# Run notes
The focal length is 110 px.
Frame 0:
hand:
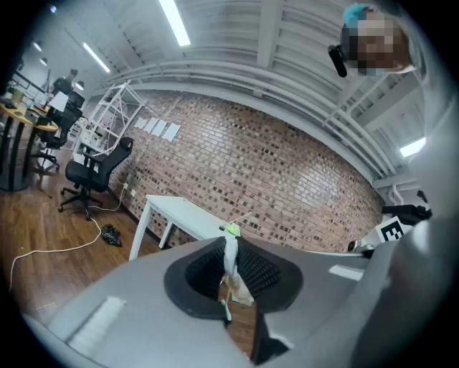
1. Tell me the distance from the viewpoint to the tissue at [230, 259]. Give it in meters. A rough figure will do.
0.1 metres.
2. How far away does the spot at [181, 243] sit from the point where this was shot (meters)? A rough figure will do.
1.2 metres.
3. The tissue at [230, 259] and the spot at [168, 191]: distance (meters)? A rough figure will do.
1.5 metres.
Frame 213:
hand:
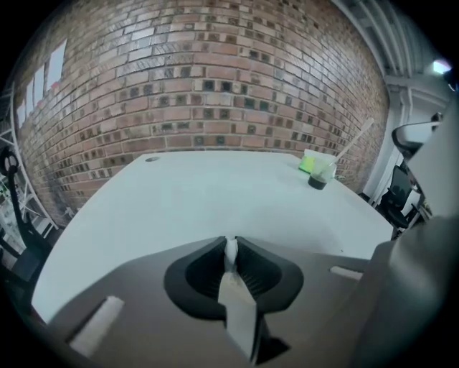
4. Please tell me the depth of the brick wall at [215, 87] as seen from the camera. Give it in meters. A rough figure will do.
0.4 metres.
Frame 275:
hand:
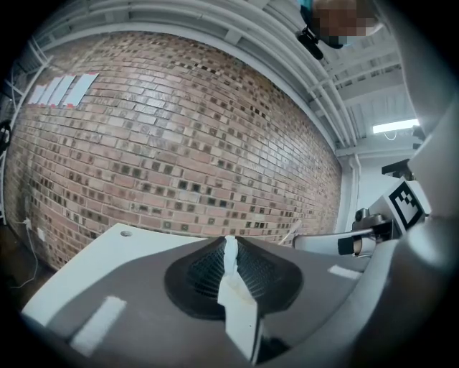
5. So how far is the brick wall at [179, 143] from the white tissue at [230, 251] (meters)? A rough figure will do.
0.6 metres.
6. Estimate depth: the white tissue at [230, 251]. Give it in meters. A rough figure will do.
0.1 metres.
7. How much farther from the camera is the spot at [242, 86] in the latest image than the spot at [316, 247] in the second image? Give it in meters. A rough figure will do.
0.6 metres.
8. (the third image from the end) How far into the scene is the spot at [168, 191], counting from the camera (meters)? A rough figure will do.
1.3 metres.
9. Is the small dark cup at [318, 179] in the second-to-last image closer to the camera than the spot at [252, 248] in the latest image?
No.
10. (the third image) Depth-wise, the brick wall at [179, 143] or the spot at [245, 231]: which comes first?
The brick wall at [179, 143].
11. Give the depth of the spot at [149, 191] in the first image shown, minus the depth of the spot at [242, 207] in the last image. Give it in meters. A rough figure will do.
0.6 metres.
